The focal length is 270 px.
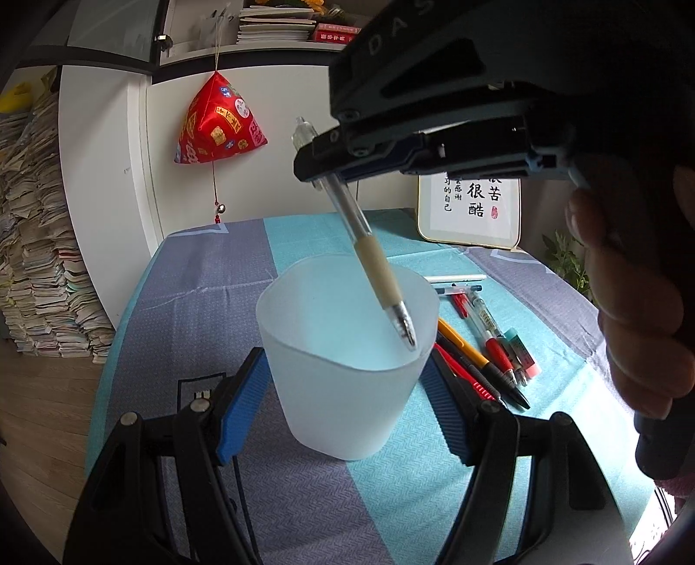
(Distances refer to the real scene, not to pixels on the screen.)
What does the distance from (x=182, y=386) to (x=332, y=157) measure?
180 mm

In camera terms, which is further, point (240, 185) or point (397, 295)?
point (240, 185)

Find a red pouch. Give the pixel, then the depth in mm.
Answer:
(217, 121), 353 mm

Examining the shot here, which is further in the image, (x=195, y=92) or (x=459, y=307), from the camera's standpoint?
(x=195, y=92)

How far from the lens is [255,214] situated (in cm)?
61.2

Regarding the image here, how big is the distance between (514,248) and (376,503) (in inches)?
17.15

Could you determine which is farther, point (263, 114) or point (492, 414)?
point (263, 114)

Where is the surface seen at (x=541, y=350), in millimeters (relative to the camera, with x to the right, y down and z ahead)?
(190, 65, 208)

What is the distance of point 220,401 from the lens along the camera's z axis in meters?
0.075

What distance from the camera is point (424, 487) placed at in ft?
0.378

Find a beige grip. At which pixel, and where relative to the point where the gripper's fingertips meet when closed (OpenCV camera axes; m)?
(378, 278), offset (0.012, -0.037, -0.027)

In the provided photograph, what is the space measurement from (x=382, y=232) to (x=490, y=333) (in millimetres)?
235

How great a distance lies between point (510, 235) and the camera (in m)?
0.385

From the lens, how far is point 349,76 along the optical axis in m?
0.054

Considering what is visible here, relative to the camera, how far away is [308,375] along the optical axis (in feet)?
0.278

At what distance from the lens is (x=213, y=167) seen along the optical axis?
51.3 centimetres

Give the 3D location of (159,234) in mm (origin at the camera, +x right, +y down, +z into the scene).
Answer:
(-486, -127, 548)

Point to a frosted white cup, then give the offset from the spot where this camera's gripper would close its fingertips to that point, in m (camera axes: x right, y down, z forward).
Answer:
(348, 374), offset (0.000, -0.007, -0.052)

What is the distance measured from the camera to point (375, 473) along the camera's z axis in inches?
4.89

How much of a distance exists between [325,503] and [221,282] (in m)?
0.235
